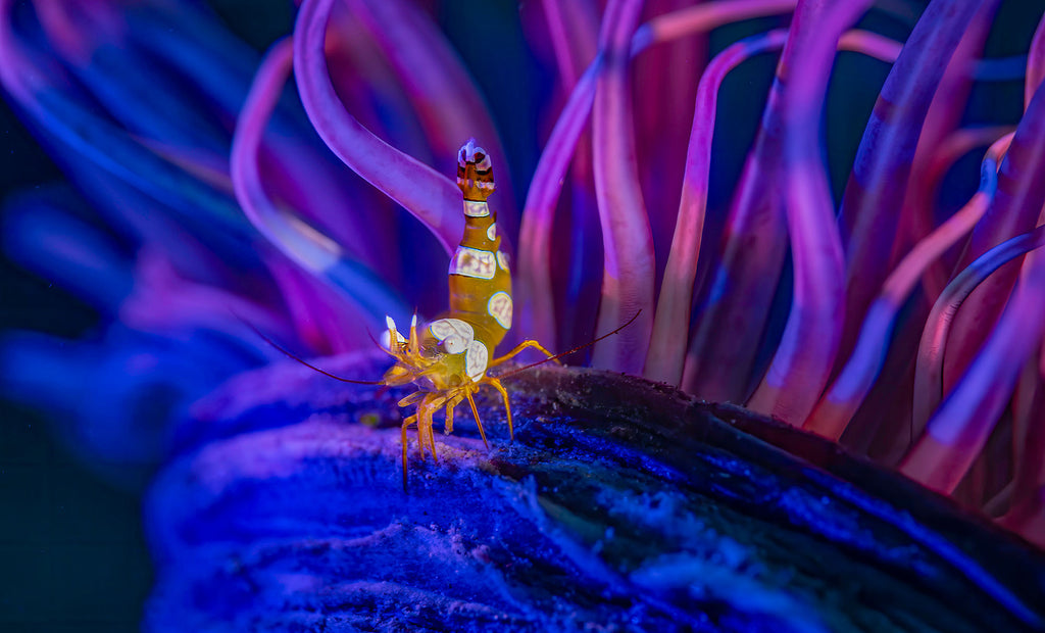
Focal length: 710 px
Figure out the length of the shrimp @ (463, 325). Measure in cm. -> ~1.8 cm
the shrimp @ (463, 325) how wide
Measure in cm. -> ~0.9 cm
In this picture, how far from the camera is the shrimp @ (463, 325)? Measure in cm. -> ~3.7 cm
